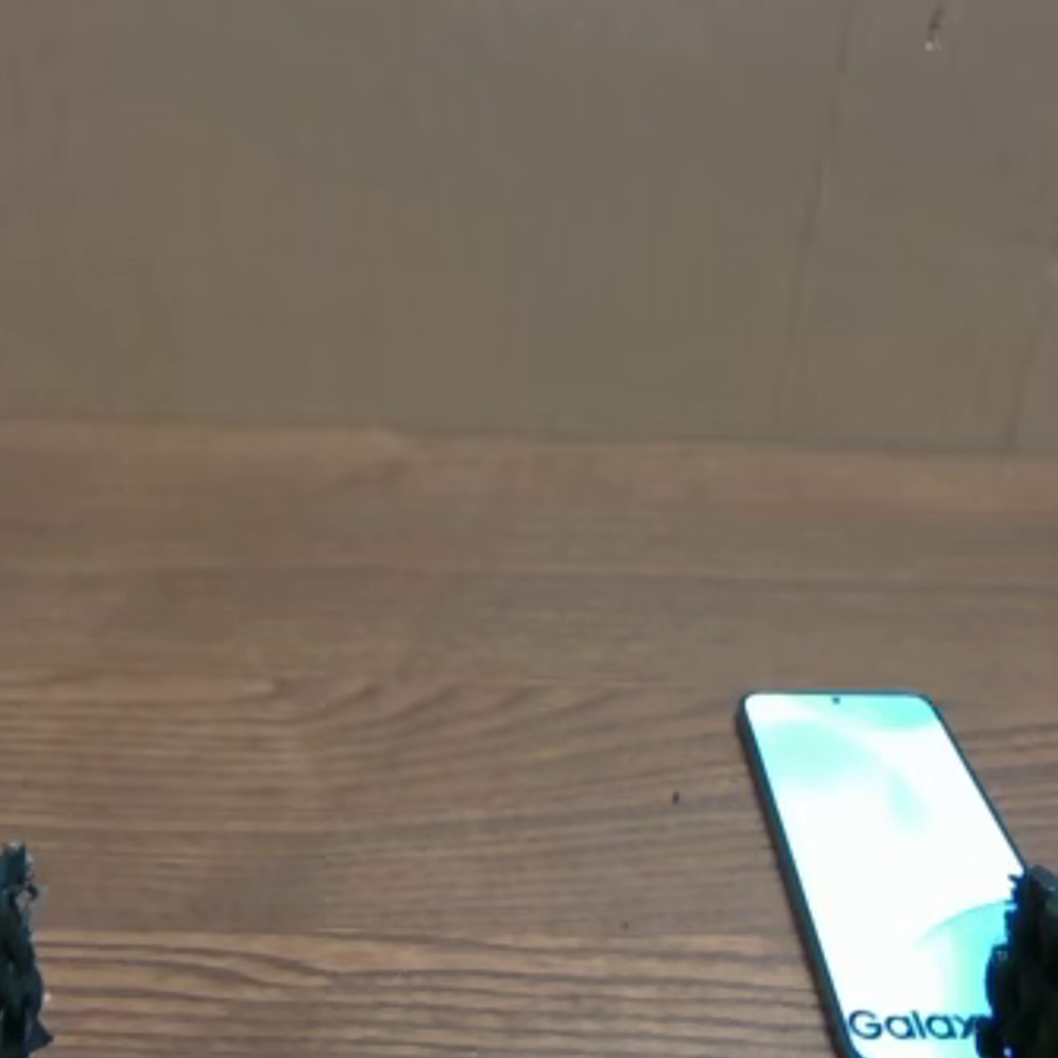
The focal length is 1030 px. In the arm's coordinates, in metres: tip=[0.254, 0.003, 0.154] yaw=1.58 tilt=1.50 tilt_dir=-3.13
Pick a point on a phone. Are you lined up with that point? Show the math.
Phone: at (901, 866)
Spot straight below the gripper: below the picture
Gap right in the picture ≈ 0.127 m
Gap up in the picture ≈ 0.166 m
Picture right, in the arm's axes = (cos(yaw), sin(yaw)) = (cos(1.58), sin(1.58)) = (-0.009, 1.000)
Picture up, in the arm's axes = (-sin(yaw), cos(yaw)) = (-1.000, -0.009)
Move = gap right × picture right + gap up × picture up = 0.127 × (-0.009, 1.000) + 0.166 × (-1.000, -0.009) = (-0.167, 0.126) m
Goal = tip + move = (0.254, 0.003) + (-0.167, 0.126) = (0.087, 0.129) m
Length of the move = √((-0.167)² + 0.126²) = 0.209 m
Lined up (within 0.02 m)? 0.209 ≥ 0.02, so no
